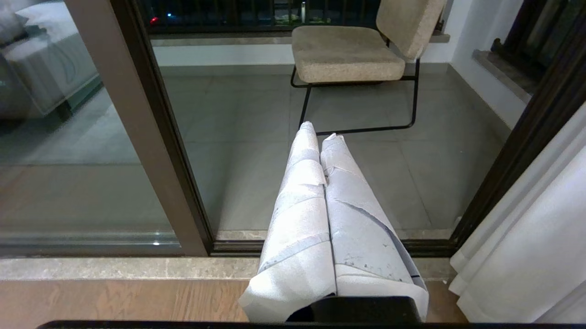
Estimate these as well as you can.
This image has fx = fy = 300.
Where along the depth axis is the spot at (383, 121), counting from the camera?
approximately 1.75 m

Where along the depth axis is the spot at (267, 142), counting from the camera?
approximately 1.63 m

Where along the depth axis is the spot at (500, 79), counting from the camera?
approximately 1.58 m

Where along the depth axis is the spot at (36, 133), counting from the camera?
approximately 1.62 m

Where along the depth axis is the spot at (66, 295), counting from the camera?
approximately 0.99 m

